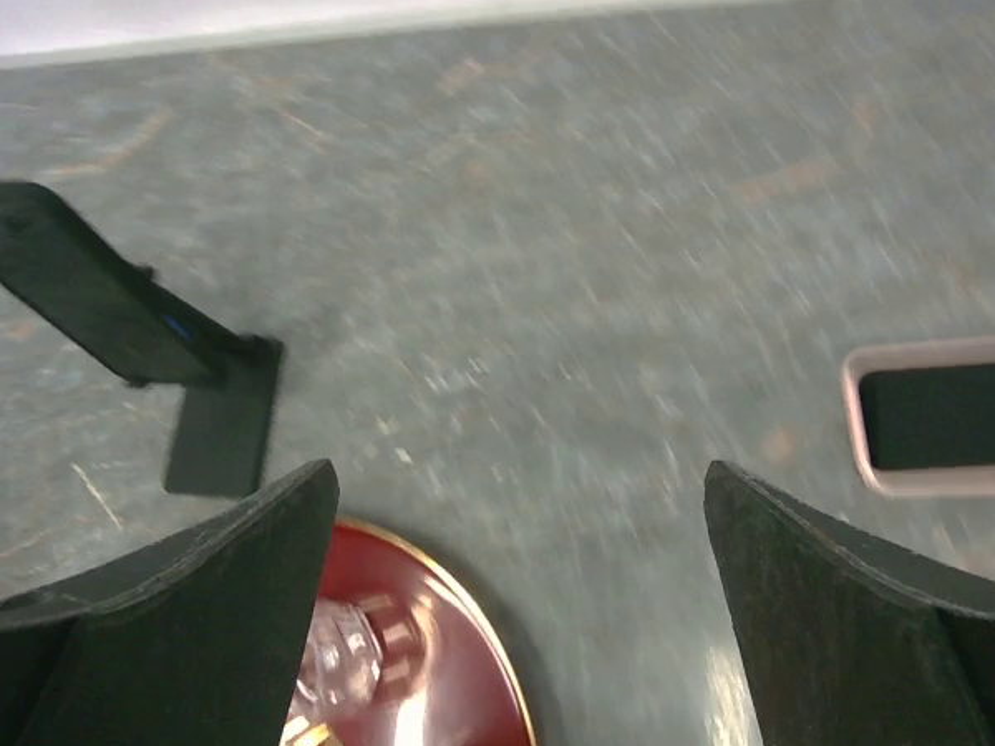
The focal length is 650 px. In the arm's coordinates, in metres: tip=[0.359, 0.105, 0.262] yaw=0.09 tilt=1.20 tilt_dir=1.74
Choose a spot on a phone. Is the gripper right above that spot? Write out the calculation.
Phone: pixel (949, 415)
Where the gripper would land: (610, 552)
Offset right in the image ≈ 0.191 m
Offset up in the image ≈ 0.067 m
Image right, in the arm's axes = (cos(yaw), sin(yaw)) = (cos(0.09), sin(0.09)) = (0.996, 0.090)
Image up, in the arm's axes = (-sin(yaw), cos(yaw)) = (-0.090, 0.996)
Move = offset right * image right + offset up * image up = 0.191 * (0.996, 0.090) + 0.067 * (-0.090, 0.996) = (0.184, 0.084) m
Target = tip + move = (0.359, 0.105) + (0.184, 0.084) = (0.543, 0.189) m
Length of the move = sqrt(0.184^2 + 0.084^2) = 0.202 m
Lined up (within 0.02 m)? 0.202 >= 0.02, so no
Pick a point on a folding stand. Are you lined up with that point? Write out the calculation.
Folding stand: pixel (101, 299)
Where the gripper would land: (610, 552)
Offset right in the image ≈ -0.241 m
Offset up in the image ≈ 0.121 m
Image right, in the arm's axes = (cos(yaw), sin(yaw)) = (cos(0.09), sin(0.09)) = (0.996, 0.090)
Image up, in the arm's axes = (-sin(yaw), cos(yaw)) = (-0.090, 0.996)
Move = offset right * image right + offset up * image up = -0.241 * (0.996, 0.090) + 0.121 * (-0.090, 0.996) = (-0.251, 0.099) m
Target = tip + move = (0.359, 0.105) + (-0.251, 0.099) = (0.108, 0.204) m
Length of the move = sqrt((-0.251)^2 + 0.099^2) = 0.270 m
Lined up (within 0.02 m)? 0.270 >= 0.02, so no
